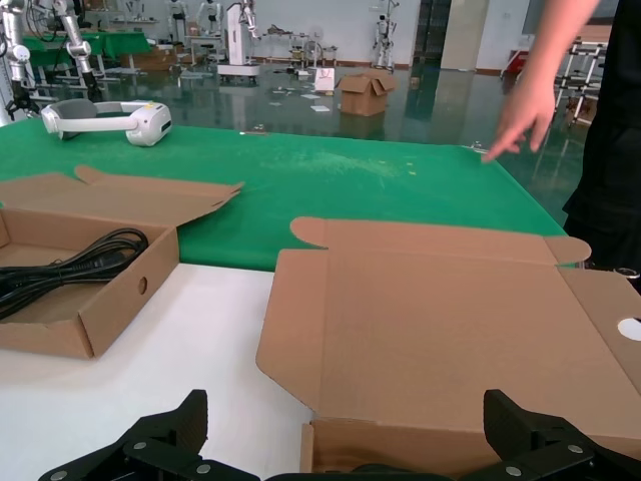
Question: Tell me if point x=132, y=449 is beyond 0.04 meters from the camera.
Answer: yes

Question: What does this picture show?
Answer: Two cardboard boxes sit on a table with a green and white surface, one holding a cable, with a white headset behind them, a person's hand at the right, and robot arms and equipment in the room beyond.

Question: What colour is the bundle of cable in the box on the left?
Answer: The bundle of cable is black.

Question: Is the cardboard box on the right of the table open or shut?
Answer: The box on the right is open, with its lid raised.

